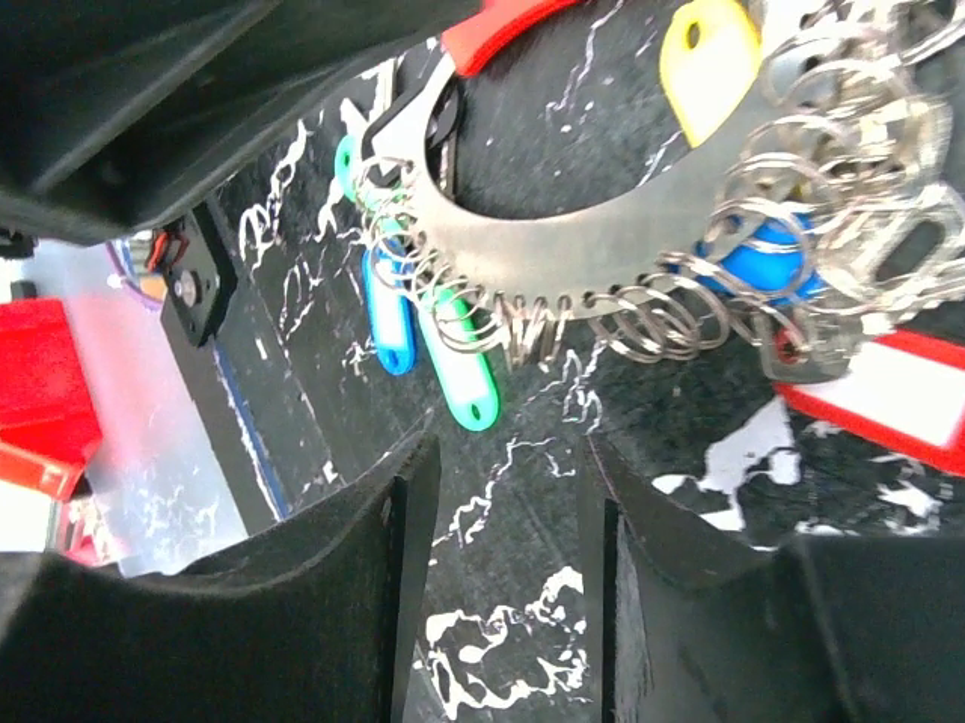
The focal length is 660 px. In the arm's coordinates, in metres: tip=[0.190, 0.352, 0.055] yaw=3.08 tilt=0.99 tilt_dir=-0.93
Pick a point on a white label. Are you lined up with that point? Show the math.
White label: at (902, 390)
Spot straight below the gripper: (609, 414)
Error right in the image ≈ 0.072 m
Error up in the image ≈ 0.018 m
Image right, in the arm's axes = (cos(yaw), sin(yaw)) = (cos(3.08), sin(3.08)) = (-0.998, 0.062)
Image up, in the arm's axes = (-sin(yaw), cos(yaw)) = (-0.062, -0.998)
Move = error right · image right + error up · image up = 0.072 · (-0.998, 0.062) + 0.018 · (-0.062, -0.998) = (-0.073, -0.013) m
Goal = tip + move = (0.190, 0.352) + (-0.073, -0.013) = (0.117, 0.339) m
Distance to move = √((-0.073)² + (-0.013)²) = 0.074 m
Lined up (within 0.02 m)? 0.074 ≥ 0.02, so no
